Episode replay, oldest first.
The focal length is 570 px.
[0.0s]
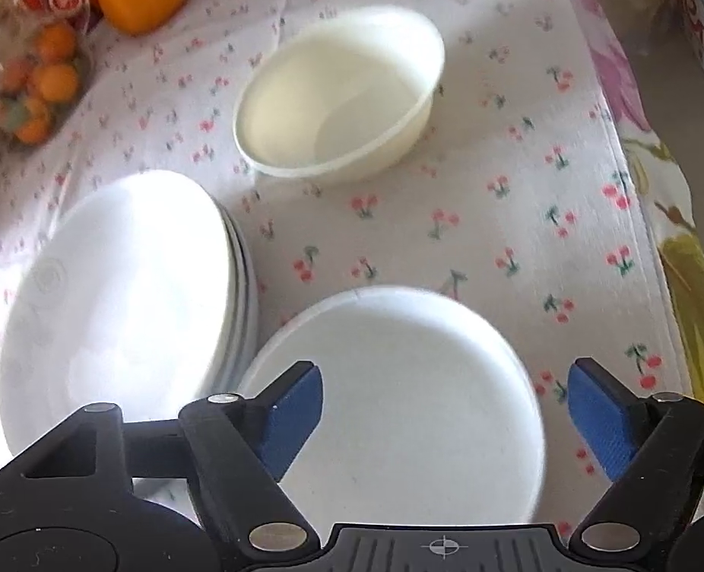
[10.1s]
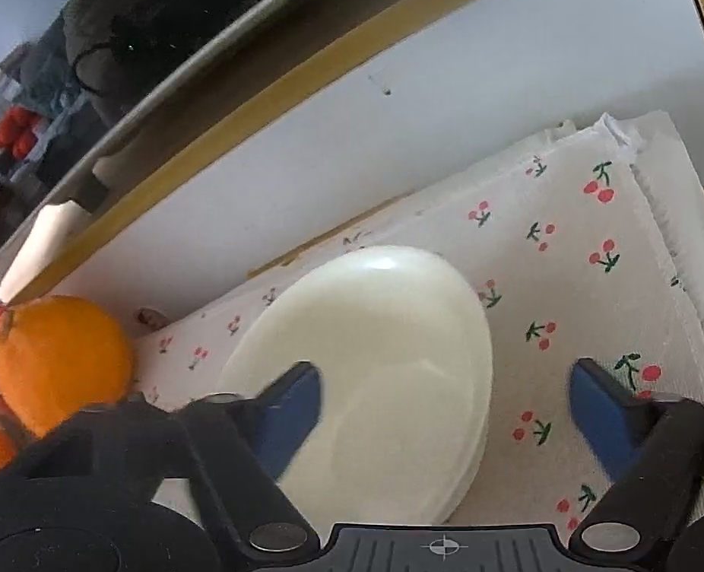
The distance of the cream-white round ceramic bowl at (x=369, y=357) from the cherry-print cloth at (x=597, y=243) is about 86 mm.
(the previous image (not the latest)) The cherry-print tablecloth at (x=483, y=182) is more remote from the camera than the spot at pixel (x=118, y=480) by 189 mm.
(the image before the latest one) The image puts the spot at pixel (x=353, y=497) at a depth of 213 mm.
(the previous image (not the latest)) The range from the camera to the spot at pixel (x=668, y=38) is 596 mm.
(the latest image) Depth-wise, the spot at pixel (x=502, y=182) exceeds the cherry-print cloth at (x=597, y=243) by 51 mm.
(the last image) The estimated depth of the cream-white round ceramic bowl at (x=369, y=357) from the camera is 181 mm.
